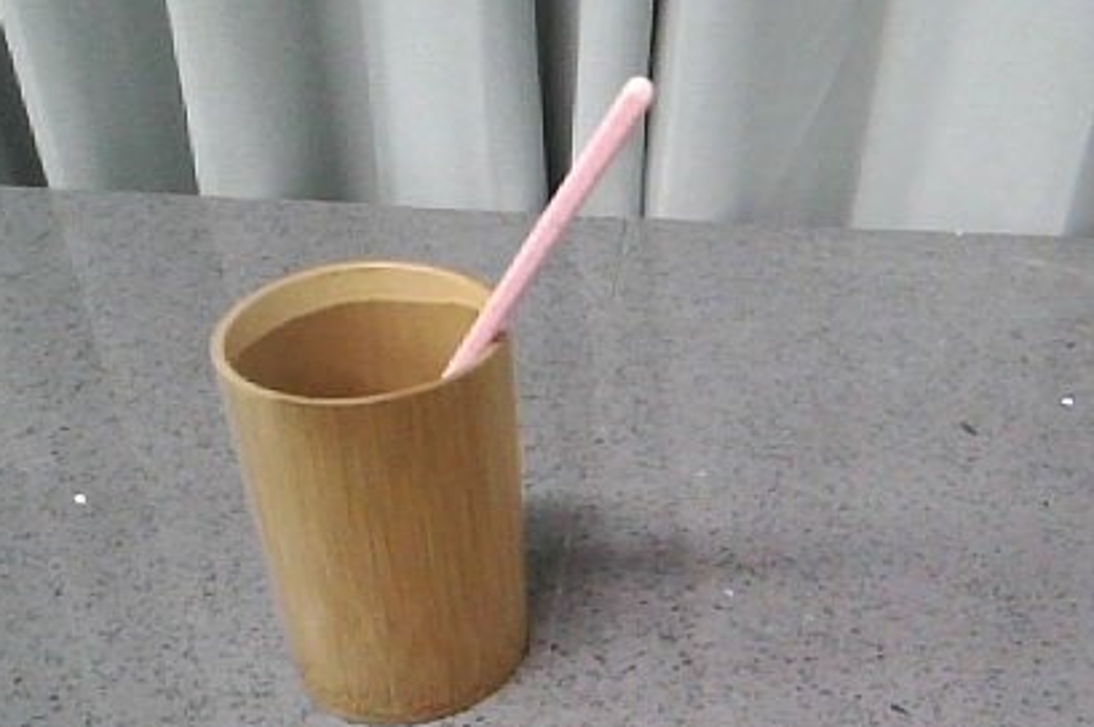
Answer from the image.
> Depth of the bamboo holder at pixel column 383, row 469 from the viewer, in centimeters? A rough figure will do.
about 36 cm
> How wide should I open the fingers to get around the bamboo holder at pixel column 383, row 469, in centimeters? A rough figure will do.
about 8 cm
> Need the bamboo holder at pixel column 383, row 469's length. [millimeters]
about 145 mm
